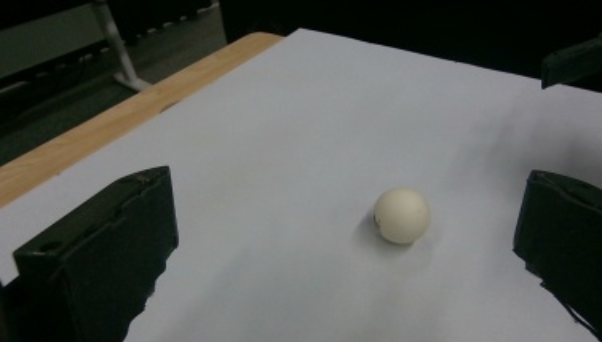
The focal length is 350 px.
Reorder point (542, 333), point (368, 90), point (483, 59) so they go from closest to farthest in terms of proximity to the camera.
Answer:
point (542, 333) < point (368, 90) < point (483, 59)

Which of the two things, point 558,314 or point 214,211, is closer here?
point 558,314

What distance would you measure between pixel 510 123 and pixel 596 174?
0.089m

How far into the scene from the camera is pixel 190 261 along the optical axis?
0.253m

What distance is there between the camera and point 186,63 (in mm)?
1961

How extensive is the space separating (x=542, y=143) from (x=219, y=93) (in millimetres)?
356

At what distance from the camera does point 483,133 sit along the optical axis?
343mm

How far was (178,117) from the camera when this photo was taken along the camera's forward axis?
0.392 meters

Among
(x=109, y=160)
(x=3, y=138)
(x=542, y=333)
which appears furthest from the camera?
(x=3, y=138)

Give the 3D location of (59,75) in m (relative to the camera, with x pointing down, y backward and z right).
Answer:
(-0.514, -1.901, -1.301)

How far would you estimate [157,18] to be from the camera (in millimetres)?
2261

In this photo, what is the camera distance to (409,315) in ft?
0.706

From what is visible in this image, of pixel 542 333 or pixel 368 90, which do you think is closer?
pixel 542 333

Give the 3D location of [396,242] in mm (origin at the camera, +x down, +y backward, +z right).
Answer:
(49, -239, 67)

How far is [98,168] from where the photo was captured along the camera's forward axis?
0.334 meters

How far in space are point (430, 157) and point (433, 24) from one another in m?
0.633

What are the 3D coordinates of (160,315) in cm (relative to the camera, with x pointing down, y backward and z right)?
(9.2, -22.4, -9.0)

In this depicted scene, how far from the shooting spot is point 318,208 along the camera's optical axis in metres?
0.283

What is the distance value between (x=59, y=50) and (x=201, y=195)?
1.625m

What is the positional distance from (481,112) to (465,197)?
0.442ft

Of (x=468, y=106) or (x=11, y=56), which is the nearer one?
(x=468, y=106)

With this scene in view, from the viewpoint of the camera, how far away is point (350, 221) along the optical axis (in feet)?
0.892

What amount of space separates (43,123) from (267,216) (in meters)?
1.723
